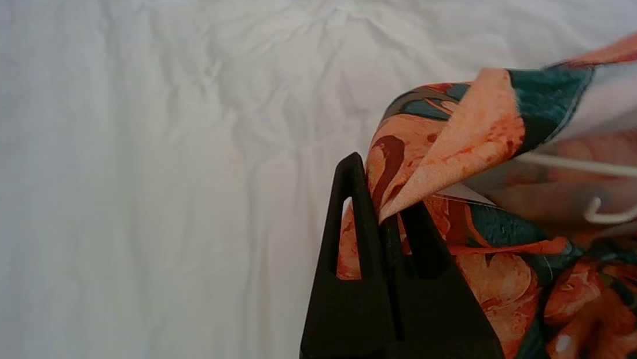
In this image, the depth of the spot at pixel (427, 39) is roughly 40.5 centimeters.
Relative to the camera, the spot at pixel (156, 176) sits at a depth of 40.8 centimeters.
The spot at pixel (212, 179) appears at a camera distance of 39.6 centimeters.
Going straight from the spot at pixel (157, 117) to the spot at pixel (212, 179) covers 10.9 centimeters.
From the viewpoint of this photo, the spot at pixel (226, 100) is 42.8 centimeters away.
